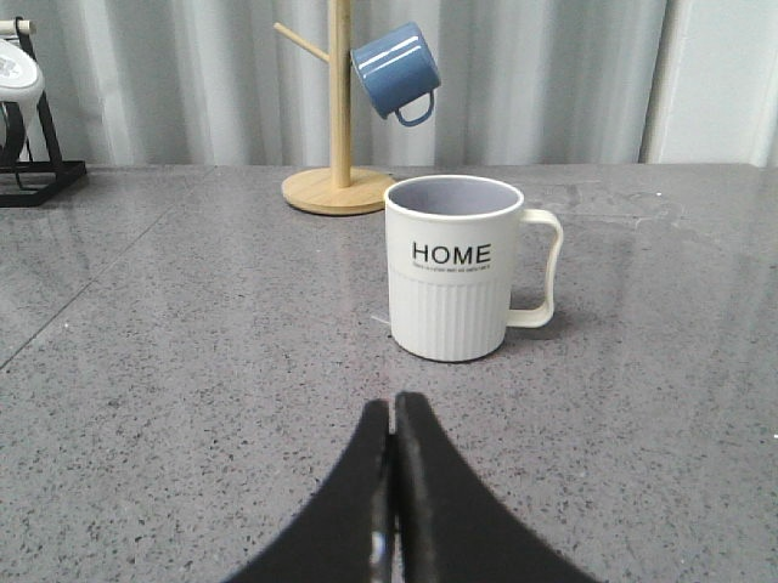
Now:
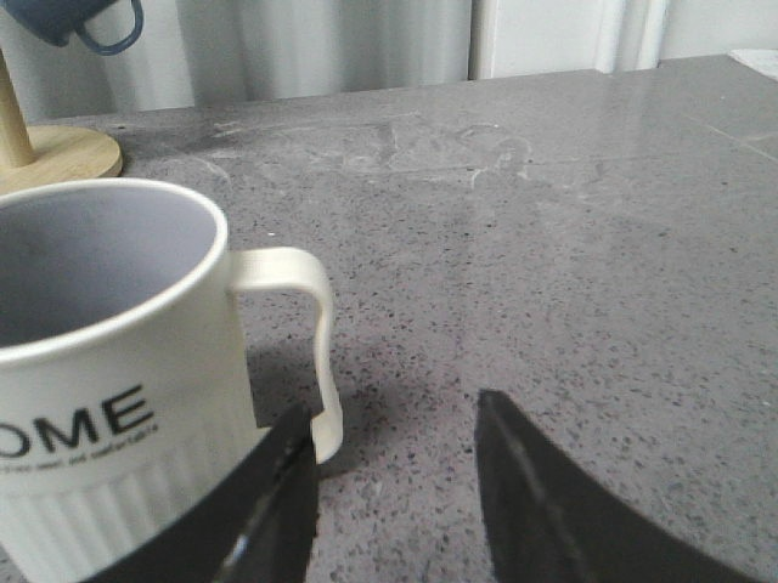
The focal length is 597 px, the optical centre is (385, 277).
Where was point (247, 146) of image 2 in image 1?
hidden
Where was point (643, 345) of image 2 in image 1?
[740, 316]
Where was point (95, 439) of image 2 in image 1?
[470, 262]
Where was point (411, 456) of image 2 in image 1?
[585, 339]
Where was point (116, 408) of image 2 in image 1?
[480, 251]
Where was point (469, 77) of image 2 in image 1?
[639, 161]
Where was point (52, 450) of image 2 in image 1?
[455, 262]
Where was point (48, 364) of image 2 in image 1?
[468, 224]
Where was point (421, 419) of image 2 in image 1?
[592, 327]
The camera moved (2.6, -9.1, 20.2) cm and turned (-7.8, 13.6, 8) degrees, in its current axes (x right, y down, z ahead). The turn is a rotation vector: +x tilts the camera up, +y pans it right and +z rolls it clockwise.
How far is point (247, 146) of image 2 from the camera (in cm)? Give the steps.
Match in image 1: hidden, so can't triangulate
Estimated depth ≈ 46.0 cm
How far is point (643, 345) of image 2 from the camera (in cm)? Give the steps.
Match in image 1: (740, 316)
Lens distortion: small
Without the rotation = (740, 316) rotated by (7.8, -13.6, -8) degrees = (567, 199)
Disparity in y = 199 - 345 = -146 px
Pixels from centre = 199 - 277 = -78 px
Depth = (focal length * move down - pixels from centre * move ahead) / disparity = (597 * (-9.1) - (-78) * 20.2) / (-146) = (-5432.7 - (-1575.6)) / (-146) = -3857.1 / (-146) = 26.4 cm
